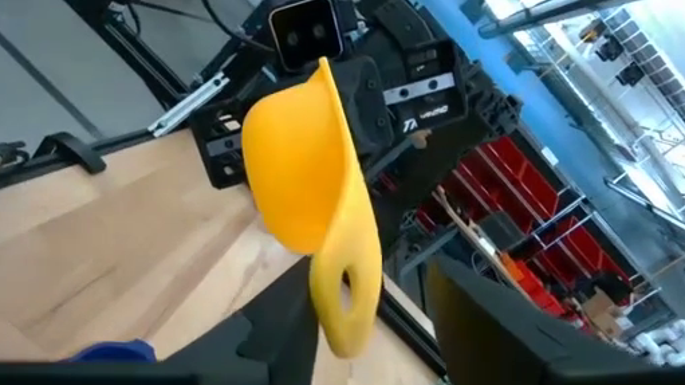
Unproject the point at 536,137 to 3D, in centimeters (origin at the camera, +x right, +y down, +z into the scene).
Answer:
(198.0, -55.9, 449.0)

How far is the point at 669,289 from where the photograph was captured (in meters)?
4.360

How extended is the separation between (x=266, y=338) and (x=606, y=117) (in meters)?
5.078

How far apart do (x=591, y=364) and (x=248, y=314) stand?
5.1 cm

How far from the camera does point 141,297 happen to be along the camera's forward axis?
40.3 cm

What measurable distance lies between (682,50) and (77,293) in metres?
4.716

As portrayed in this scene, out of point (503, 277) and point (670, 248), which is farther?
point (670, 248)

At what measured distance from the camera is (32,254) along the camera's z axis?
0.346 metres

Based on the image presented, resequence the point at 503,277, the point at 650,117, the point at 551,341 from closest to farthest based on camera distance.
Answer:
the point at 551,341 < the point at 503,277 < the point at 650,117

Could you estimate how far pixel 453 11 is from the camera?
453.9 cm

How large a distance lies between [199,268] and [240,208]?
0.183 metres

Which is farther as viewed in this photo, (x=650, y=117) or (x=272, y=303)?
(x=650, y=117)

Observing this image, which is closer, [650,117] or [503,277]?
[503,277]

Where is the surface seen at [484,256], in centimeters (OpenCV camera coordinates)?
(108.7, 49.6, 335.9)

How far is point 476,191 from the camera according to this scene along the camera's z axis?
4.327 m

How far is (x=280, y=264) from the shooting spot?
2.114 feet

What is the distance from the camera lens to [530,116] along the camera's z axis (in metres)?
4.520

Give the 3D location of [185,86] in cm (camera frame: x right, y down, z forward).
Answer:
(-27.8, -18.7, 76.2)

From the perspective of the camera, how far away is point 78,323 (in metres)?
0.336

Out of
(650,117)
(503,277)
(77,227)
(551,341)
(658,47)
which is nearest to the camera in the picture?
(551,341)

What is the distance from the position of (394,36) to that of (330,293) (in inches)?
9.95

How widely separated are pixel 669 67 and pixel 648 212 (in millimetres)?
1477

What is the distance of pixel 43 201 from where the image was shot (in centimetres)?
38.9
